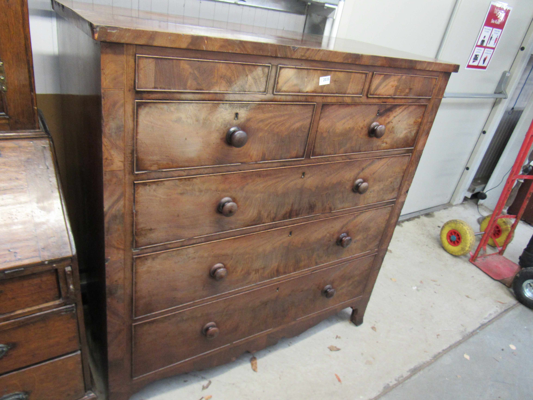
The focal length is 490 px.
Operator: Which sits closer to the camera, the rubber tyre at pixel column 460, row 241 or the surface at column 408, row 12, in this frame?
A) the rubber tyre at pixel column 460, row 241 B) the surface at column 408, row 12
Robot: B
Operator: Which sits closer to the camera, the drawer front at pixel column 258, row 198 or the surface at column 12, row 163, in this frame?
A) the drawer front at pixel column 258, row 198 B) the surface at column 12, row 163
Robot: B
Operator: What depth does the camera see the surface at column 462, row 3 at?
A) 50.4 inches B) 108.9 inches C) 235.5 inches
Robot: B
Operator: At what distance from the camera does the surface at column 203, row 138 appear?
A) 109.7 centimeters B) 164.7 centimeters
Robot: B
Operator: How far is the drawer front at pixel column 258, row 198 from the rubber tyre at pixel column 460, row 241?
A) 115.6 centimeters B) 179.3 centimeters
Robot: B
